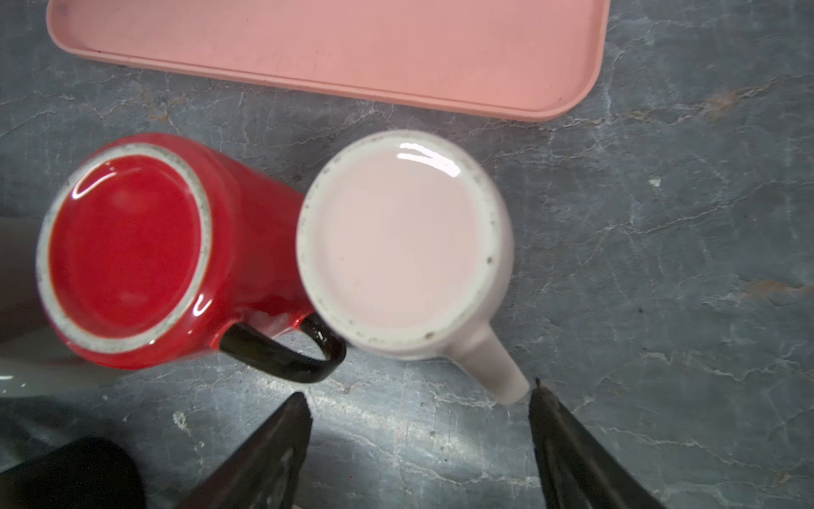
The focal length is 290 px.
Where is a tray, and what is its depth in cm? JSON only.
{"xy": [507, 59], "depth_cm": 17.8}
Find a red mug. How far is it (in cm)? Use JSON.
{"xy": [168, 274], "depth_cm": 10.2}
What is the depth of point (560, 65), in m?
0.173
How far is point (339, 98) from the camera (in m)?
0.191
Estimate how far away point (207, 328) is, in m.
0.099
